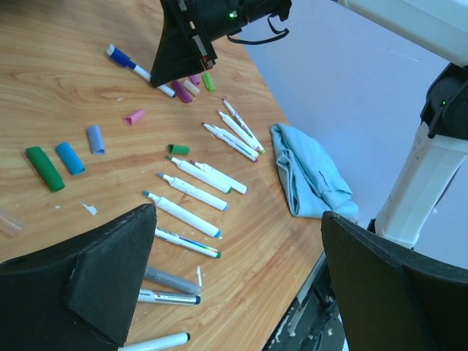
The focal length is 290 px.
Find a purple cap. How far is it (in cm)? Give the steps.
Position in the image: (98, 149)
Endpoints: (92, 126), (99, 154)
Span in pixels = sqrt((99 - 92)^2 + (154 - 126)^2) = 29 px
Physical span ≈ 3.1 cm
Distance = focal length * physical span / span in pixels = 290 * 3.1 / 29 = 31.0 cm
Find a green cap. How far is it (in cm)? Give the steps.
Position in the image: (38, 157)
Endpoints: (30, 147), (60, 189)
Span in pixels = sqrt((60 - 30)^2 + (189 - 147)^2) = 52 px
Physical span ≈ 4.4 cm
Distance = focal length * physical span / span in pixels = 290 * 4.4 / 52 = 24.5 cm
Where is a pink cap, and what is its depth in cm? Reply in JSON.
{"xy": [134, 117], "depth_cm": 34.8}
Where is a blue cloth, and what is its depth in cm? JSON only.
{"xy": [316, 189], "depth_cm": 62.6}
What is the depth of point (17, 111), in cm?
25.6
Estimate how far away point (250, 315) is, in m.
0.350
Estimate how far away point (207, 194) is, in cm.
38.1
